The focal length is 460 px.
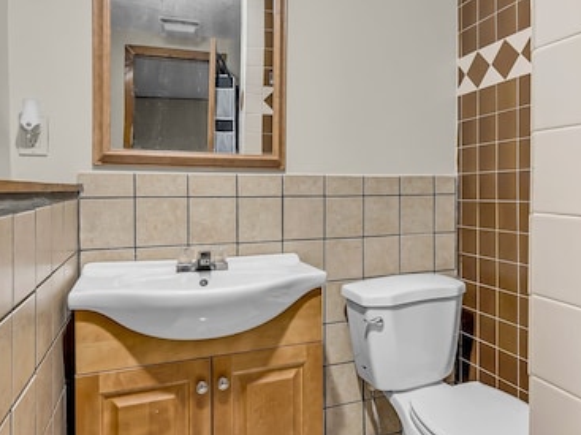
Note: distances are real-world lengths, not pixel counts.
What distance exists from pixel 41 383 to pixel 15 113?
2.80ft

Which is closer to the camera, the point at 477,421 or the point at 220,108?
the point at 477,421

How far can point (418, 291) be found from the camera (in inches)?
58.9

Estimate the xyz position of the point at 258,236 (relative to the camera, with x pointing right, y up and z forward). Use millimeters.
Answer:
(-98, -63, 1625)

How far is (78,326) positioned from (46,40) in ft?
2.84

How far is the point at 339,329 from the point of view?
5.61 ft

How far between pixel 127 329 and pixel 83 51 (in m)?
0.87

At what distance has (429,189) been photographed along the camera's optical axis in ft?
5.87

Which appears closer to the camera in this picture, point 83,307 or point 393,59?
point 83,307

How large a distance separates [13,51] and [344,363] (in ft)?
4.83

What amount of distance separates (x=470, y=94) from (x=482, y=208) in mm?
466

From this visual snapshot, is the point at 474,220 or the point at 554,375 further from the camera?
the point at 474,220

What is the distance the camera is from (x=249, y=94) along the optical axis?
1.63 m

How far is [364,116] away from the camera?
1.73 meters

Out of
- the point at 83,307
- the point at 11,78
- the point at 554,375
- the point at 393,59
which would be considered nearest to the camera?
the point at 554,375

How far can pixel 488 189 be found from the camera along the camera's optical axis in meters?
1.63

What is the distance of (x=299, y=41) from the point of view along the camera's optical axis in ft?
5.41

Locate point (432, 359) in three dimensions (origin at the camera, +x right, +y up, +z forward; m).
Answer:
(0.49, -0.49, 1.53)

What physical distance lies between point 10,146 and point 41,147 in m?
0.08

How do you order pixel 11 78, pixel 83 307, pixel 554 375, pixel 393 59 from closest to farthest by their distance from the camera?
pixel 554 375 < pixel 83 307 < pixel 11 78 < pixel 393 59

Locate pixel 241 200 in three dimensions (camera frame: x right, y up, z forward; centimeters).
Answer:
(-16, 6, 161)

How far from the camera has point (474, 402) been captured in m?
1.34

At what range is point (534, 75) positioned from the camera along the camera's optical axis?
2.03ft
